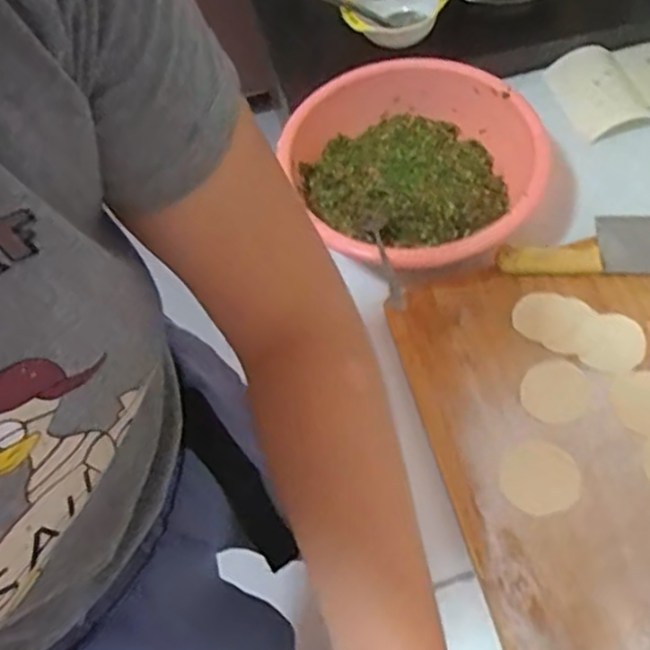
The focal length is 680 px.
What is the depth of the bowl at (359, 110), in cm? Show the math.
Edges: (276, 157), (552, 157)
True span ≈ 31.9 cm
Apparent span = 552 - 276 = 276 px
Depth = focal length · true span / apparent span = 680 · 31.9 / 276 = 78.6 cm
